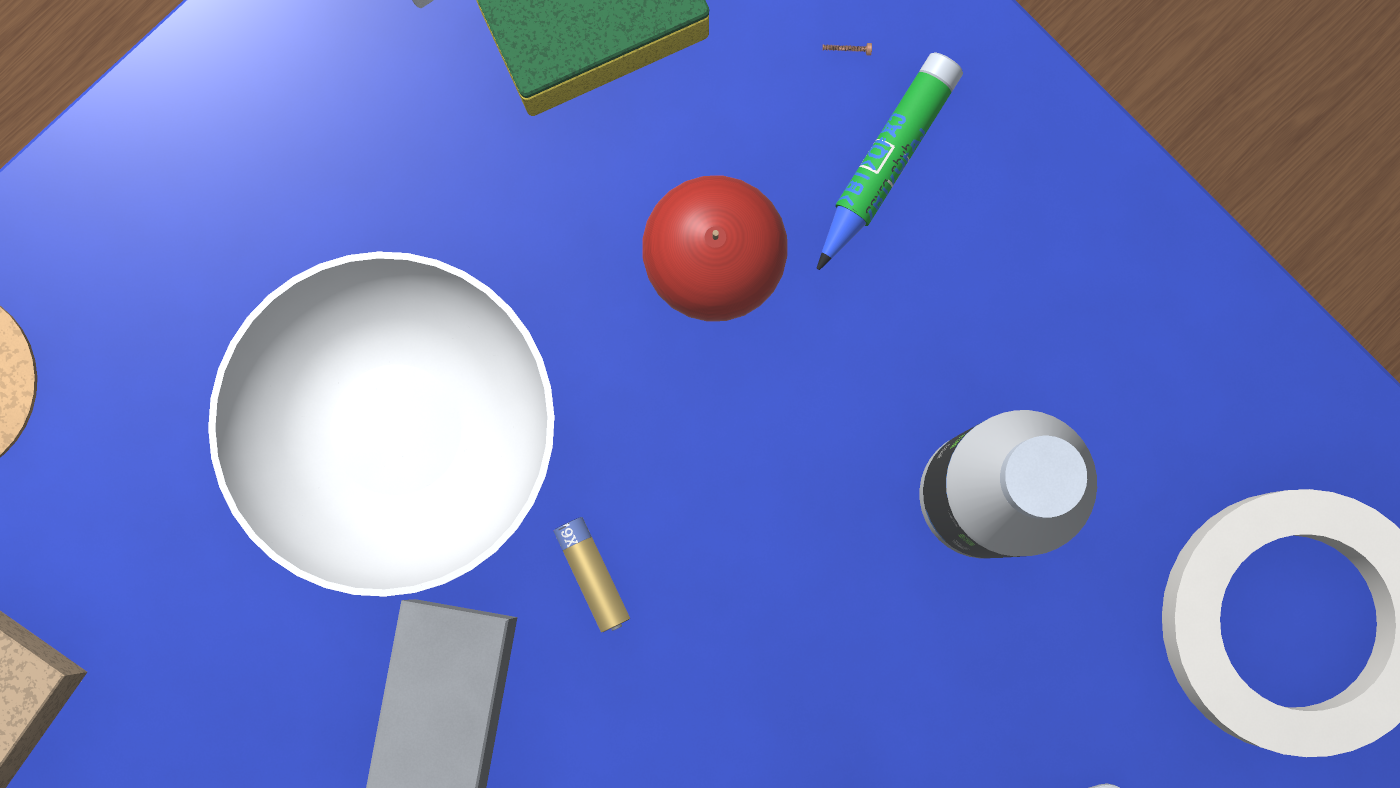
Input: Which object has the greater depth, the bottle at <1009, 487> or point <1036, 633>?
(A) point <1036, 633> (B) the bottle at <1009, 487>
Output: (A) point <1036, 633>
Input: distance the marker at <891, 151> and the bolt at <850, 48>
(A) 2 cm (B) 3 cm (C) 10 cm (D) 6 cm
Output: (D) 6 cm
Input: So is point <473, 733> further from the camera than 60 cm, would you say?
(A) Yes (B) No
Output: (A) Yes
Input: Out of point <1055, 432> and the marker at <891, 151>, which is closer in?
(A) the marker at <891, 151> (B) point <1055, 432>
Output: (B) point <1055, 432>
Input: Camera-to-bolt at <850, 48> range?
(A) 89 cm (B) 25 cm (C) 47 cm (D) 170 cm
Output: (A) 89 cm
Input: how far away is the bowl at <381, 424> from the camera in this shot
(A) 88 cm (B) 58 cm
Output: (A) 88 cm
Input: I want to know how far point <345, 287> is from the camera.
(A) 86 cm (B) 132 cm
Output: (A) 86 cm
